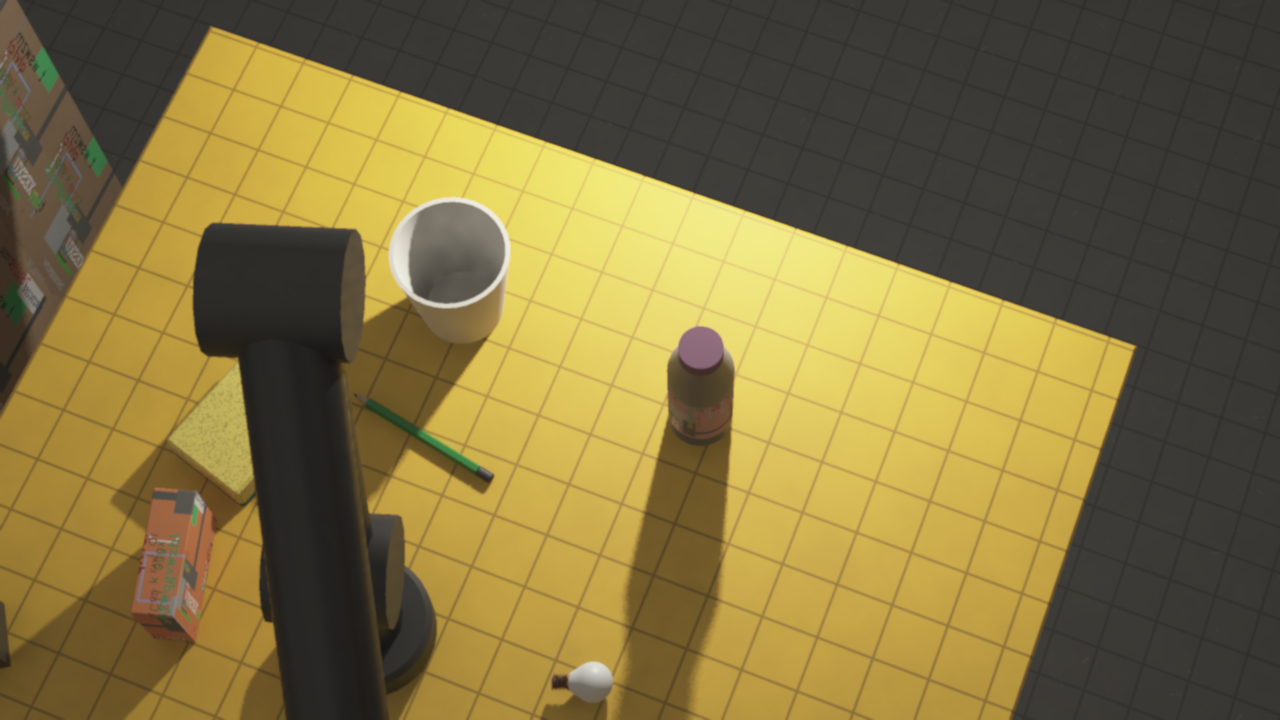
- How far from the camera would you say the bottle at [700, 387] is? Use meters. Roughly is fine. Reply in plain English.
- The camera is 1.4m from the bottle at [700, 387].
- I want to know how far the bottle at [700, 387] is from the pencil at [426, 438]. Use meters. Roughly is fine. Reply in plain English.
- It comes to 0.2m.
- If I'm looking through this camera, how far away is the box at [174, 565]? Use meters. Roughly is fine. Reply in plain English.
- Somewhere near 1.4m.
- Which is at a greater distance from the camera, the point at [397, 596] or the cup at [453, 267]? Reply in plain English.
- Probably the cup at [453, 267].
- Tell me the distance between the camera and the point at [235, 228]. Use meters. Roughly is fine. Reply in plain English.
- 1.1m, roughly.
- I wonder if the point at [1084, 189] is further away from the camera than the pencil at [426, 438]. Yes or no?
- yes
